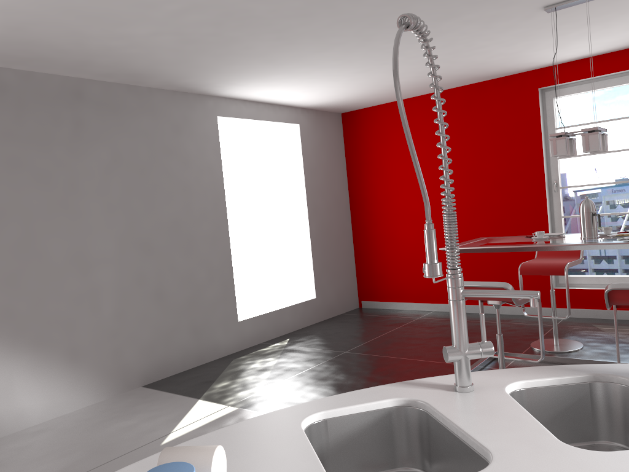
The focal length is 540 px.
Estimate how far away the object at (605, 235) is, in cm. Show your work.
Opposite edges: (598, 235), (617, 234)
Physical span ≈ 13.8 cm
Span in pixels = √((617 - 598)² + (235 - 234)²) = 19 px
Depth = focal length · physical span / span in pixels = 540 · 13.8 / 19 = 392.2 cm
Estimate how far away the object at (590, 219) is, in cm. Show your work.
Opposite edges: (587, 197), (589, 241)
Physical span ≈ 29.6 cm
Span in pixels = √((589 - 587)² + (241 - 197)²) = 44 px
Depth = focal length · physical span / span in pixels = 540 · 29.6 / 44 = 363.3 cm
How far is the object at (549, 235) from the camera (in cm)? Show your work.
Opposite edges: (533, 234), (565, 233)
Physical span ≈ 24.5 cm
Span in pixels = √((565 - 533)² + (234 - 233)²) = 32 px
Depth = focal length · physical span / span in pixels = 540 · 24.5 / 32 = 413.4 cm
